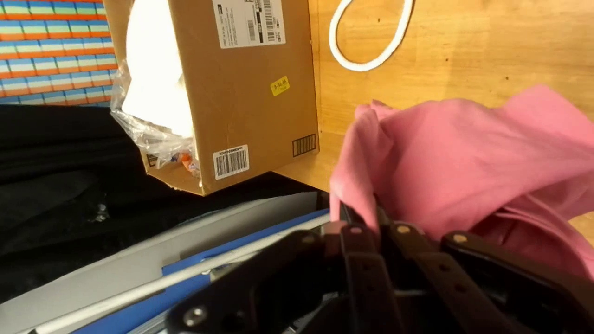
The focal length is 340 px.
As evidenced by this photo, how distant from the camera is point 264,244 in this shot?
45.34 inches

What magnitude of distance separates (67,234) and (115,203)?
0.12 metres

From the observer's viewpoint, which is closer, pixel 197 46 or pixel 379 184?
pixel 379 184

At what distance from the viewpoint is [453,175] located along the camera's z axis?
16.7 cm

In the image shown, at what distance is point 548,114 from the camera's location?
0.18 metres

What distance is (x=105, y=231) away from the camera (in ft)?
2.91

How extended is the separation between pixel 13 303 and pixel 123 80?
0.78 metres

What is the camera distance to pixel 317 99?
29.98 inches

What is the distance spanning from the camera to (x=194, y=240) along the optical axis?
1.40 meters

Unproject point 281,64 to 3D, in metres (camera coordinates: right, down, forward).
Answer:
(-0.033, -0.206, 0.668)

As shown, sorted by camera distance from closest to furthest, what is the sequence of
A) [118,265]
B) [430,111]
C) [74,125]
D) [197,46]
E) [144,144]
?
[430,111] < [197,46] < [144,144] < [74,125] < [118,265]

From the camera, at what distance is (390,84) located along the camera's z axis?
0.62 metres

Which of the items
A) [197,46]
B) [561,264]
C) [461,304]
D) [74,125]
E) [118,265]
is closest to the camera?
[461,304]

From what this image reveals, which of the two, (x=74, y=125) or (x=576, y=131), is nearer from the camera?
(x=576, y=131)

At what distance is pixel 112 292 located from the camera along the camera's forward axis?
119.1 cm

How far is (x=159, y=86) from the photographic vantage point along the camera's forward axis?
64.0 cm

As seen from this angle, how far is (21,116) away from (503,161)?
0.90m

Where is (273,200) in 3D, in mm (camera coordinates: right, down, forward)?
(-124, 155, 1688)

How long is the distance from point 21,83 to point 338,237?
0.95m

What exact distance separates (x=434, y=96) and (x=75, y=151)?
2.472 feet

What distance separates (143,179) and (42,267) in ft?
1.01

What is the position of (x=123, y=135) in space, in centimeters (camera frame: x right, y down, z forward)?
(-42.8, -8.3, 83.4)

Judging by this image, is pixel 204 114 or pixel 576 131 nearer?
pixel 576 131
